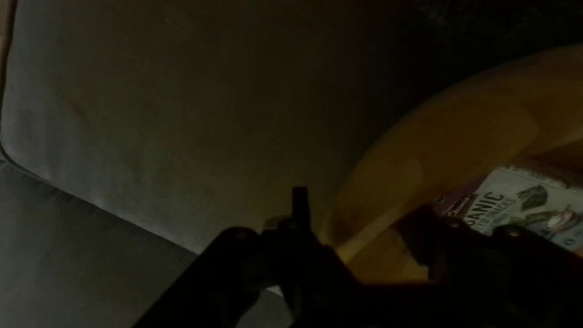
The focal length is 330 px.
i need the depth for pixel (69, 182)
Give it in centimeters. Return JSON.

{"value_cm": 34.5}

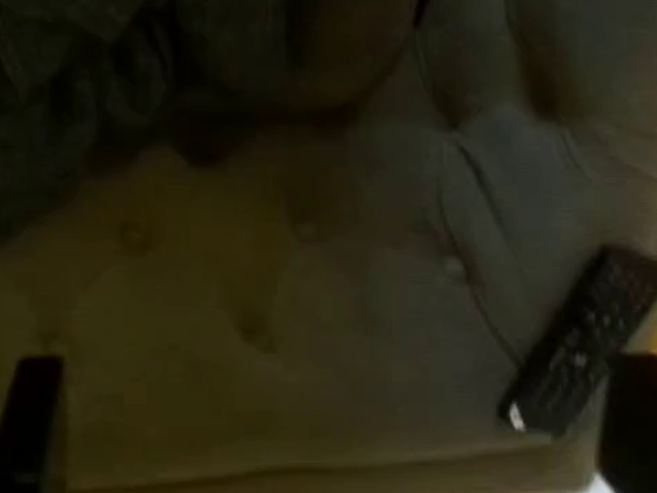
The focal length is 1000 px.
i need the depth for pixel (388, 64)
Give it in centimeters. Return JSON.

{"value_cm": 98.4}

